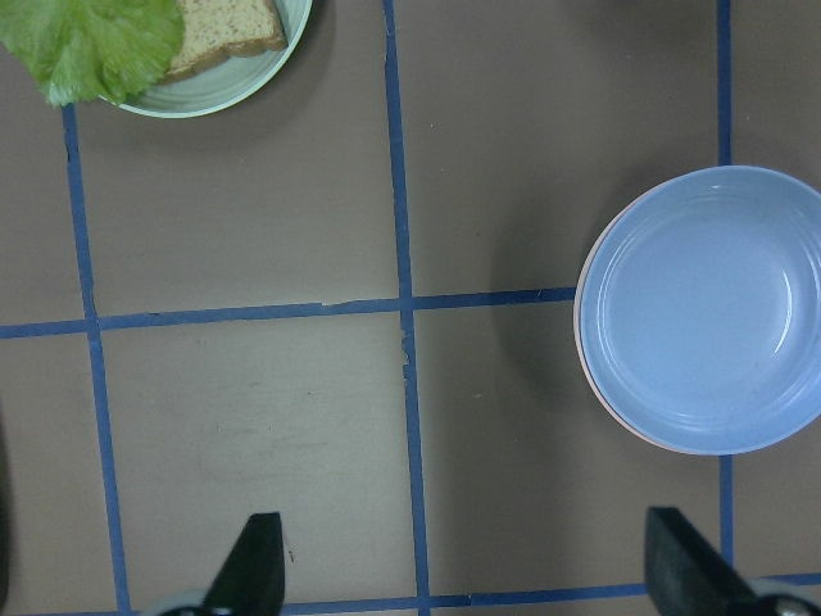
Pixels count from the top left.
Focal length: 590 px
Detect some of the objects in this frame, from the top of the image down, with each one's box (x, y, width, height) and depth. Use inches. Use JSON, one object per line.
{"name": "bread slice", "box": [162, 0, 125, 83], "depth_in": 16.2}
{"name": "green lettuce leaf", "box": [0, 0, 185, 105], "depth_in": 15.7}
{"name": "pale green plate", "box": [118, 0, 195, 118], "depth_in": 16.9}
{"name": "light blue plate", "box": [575, 166, 246, 288], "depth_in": 17.5}

